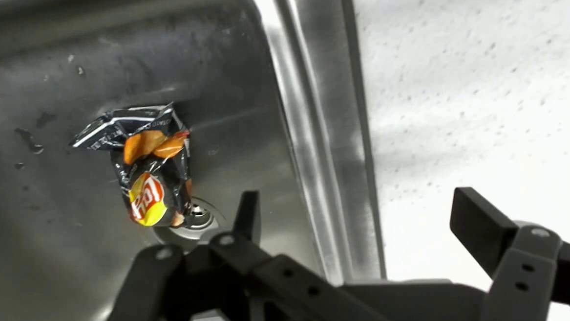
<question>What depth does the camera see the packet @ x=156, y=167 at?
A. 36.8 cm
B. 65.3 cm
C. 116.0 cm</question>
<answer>A.</answer>
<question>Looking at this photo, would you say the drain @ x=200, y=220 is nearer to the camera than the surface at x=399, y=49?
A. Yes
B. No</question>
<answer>B.</answer>
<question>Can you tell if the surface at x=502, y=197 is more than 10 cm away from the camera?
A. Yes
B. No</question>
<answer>A.</answer>
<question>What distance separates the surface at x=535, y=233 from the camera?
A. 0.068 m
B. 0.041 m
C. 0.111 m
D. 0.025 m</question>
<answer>C.</answer>
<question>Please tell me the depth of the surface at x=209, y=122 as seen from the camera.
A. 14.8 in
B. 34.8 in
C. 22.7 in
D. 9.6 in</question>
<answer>A.</answer>
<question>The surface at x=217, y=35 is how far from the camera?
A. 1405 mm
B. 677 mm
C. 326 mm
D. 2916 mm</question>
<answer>C.</answer>
